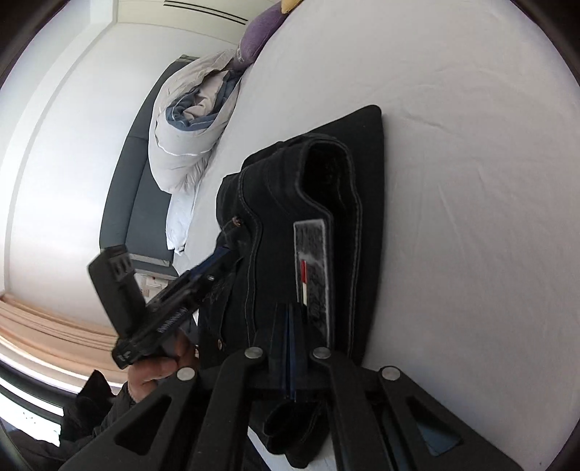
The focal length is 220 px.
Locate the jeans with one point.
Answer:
(326, 202)

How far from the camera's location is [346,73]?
14.7 centimetres

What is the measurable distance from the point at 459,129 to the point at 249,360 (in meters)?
0.131

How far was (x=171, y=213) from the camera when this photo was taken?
1.172 m

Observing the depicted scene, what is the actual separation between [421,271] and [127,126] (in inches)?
80.73

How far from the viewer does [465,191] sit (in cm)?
6.6

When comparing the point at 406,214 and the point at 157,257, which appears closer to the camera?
the point at 406,214

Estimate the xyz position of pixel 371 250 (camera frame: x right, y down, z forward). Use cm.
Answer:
(3.9, 0.0, 10.4)

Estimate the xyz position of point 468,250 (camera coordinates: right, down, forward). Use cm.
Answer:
(6.6, 0.0, 6.4)

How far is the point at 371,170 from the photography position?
0.108 metres

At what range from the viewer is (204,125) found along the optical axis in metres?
0.656

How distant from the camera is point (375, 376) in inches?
2.69

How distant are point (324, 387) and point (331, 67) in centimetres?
25.7

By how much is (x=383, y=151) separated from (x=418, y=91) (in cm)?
4.6

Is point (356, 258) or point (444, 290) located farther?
point (356, 258)

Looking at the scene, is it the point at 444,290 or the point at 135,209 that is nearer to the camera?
the point at 444,290

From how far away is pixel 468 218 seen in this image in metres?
0.065

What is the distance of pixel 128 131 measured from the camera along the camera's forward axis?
4.091 ft
